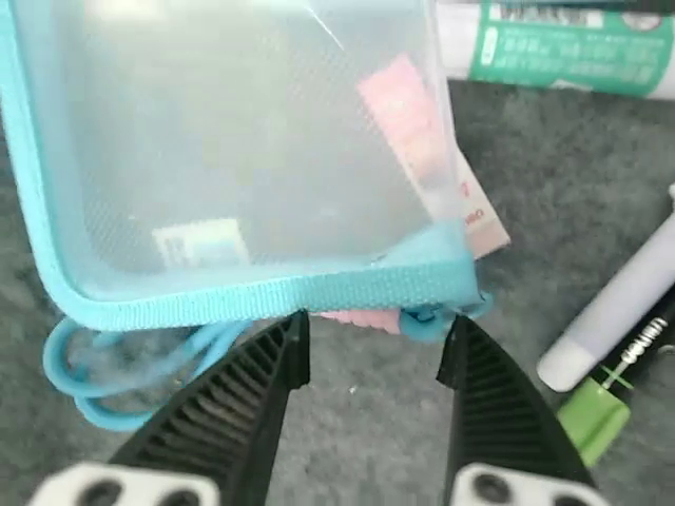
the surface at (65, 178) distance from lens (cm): 15
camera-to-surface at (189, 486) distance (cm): 7
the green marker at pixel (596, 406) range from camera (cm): 14
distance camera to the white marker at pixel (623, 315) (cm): 13
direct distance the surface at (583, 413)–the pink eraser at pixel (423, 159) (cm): 9
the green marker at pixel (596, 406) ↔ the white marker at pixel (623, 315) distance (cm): 3
